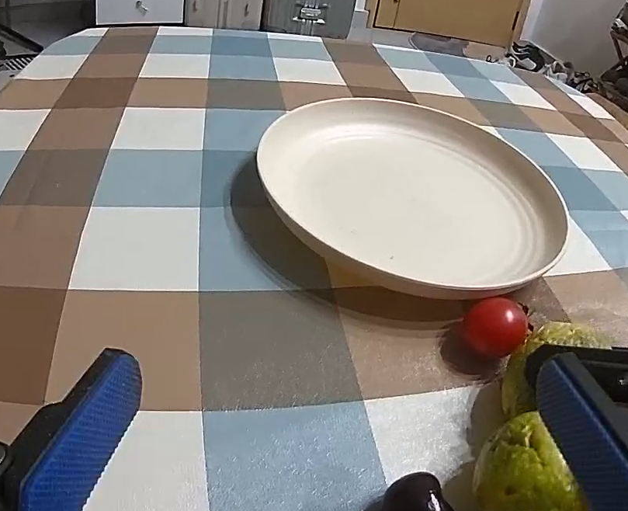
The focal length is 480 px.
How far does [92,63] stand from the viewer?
1.347ft

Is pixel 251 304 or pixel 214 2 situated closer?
pixel 251 304

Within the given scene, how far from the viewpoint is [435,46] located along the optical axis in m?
2.123

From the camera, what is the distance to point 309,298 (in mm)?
232

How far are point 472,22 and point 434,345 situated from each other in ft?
8.351

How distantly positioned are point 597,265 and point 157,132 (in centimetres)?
32.3

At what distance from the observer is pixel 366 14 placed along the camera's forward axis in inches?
85.04

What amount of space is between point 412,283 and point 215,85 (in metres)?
0.279

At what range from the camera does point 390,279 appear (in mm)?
214

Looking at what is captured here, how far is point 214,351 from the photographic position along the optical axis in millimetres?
201

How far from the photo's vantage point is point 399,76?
0.478m

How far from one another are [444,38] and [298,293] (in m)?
2.445

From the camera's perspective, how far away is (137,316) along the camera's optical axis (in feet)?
0.680

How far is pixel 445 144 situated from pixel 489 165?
0.038 metres

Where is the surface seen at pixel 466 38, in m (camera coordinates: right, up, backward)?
(0.828, 1.179, -2.327)

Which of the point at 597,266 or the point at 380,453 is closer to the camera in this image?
the point at 380,453

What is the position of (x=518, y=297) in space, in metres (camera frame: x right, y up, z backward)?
(0.114, -0.025, -0.249)

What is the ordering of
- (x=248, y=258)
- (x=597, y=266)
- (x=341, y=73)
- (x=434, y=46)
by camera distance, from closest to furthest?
(x=248, y=258)
(x=597, y=266)
(x=341, y=73)
(x=434, y=46)

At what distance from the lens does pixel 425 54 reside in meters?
0.551

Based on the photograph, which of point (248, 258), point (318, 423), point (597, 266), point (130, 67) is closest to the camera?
point (318, 423)

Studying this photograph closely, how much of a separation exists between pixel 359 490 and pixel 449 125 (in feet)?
0.915

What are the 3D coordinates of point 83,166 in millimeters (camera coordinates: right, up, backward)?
(-152, 55, -285)

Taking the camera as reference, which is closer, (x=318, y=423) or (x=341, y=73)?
(x=318, y=423)
